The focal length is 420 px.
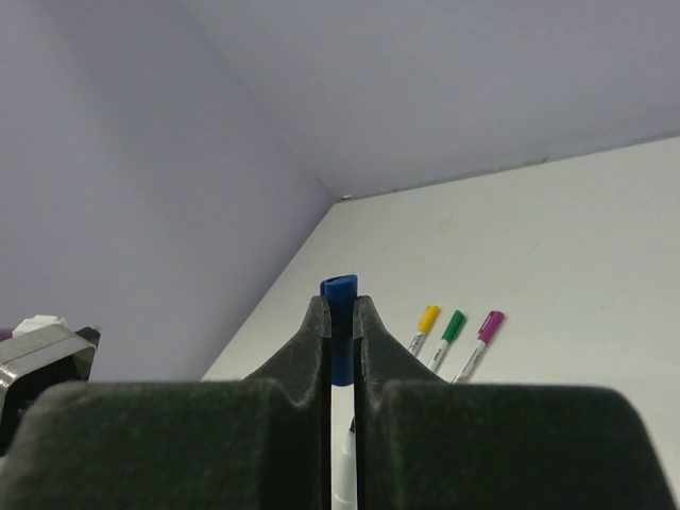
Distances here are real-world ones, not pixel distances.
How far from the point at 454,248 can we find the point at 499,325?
173 mm

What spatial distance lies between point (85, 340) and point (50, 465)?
0.190 meters

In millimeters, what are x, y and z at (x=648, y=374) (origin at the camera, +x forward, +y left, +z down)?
(335, -245, 93)

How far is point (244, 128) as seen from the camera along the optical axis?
88.2cm

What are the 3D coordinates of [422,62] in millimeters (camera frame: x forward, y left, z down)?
(641, -116, -307)

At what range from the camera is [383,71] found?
0.691m

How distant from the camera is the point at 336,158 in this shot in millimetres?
915

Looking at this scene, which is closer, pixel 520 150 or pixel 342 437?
pixel 342 437

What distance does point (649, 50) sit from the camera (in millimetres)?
481

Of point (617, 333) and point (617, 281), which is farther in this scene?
point (617, 281)

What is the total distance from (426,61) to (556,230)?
32.6 cm

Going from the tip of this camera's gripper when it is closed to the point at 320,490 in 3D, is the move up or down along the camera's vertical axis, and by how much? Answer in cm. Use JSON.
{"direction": "down", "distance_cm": 2.3}

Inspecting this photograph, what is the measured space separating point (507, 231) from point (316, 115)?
0.473m

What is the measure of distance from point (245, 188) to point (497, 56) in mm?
540

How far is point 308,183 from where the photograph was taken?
989 millimetres

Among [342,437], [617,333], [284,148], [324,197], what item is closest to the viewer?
[617,333]

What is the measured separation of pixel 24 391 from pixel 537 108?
2.156 ft

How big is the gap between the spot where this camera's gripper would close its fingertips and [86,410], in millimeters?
118

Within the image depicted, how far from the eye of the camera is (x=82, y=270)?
27.00 inches

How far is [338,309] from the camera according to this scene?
13.1 centimetres

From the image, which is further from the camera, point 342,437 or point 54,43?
point 54,43

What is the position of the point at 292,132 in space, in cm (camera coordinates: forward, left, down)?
(92.3, 12.1, -28.4)

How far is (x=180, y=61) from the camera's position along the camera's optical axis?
2.603ft

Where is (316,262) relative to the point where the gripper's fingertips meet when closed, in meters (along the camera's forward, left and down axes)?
(0.689, 0.061, -0.011)

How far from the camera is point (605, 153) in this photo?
0.558m

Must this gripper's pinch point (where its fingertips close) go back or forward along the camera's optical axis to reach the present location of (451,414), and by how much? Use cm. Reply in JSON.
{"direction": "back", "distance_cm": 11.7}

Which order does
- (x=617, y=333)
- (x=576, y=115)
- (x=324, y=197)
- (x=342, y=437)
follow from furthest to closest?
(x=324, y=197) > (x=576, y=115) > (x=342, y=437) > (x=617, y=333)
